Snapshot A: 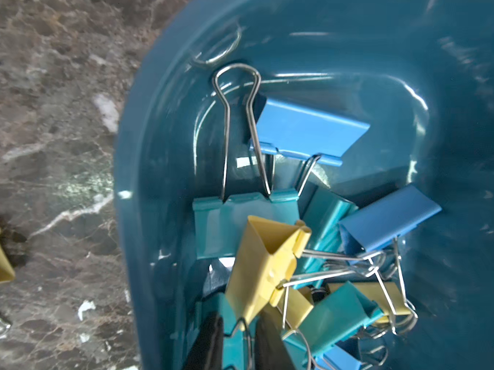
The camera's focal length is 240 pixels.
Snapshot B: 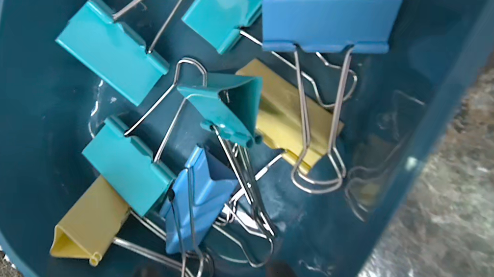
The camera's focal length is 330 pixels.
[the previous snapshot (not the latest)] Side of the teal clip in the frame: right.
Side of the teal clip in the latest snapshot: left.
